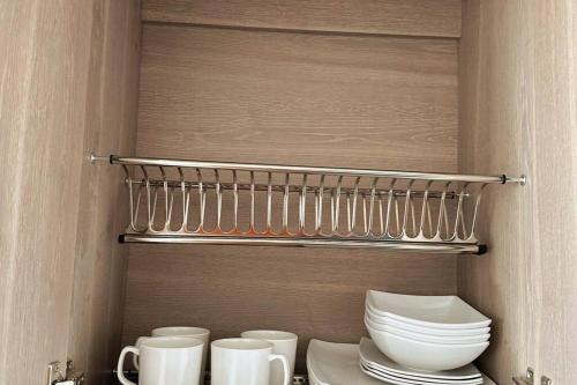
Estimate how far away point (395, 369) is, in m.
0.94
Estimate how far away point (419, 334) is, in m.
0.89
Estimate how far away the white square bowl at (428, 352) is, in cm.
89.2
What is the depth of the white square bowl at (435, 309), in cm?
109.1
